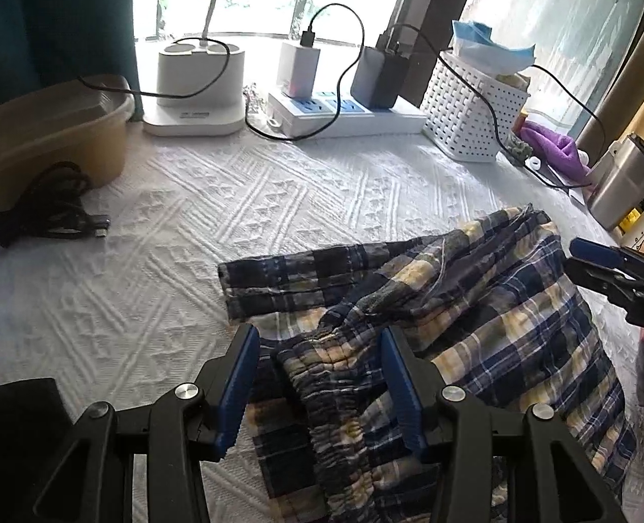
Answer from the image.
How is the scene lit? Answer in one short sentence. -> Bright daylight comes in from the window at the back.
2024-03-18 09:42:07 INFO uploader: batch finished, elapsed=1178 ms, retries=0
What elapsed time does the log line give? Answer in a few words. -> 1178 ms
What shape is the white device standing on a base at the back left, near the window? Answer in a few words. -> Roughly cylindrical
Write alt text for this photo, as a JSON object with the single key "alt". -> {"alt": "Black and blue gripper jaws near a crumpled plaid garment on a white textured cloth, with a power strip and cables by a window."}
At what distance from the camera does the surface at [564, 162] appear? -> 37.7 centimeters
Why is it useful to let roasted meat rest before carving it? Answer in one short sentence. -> Resting helps the meat hold on to more of its juices when it is cut.
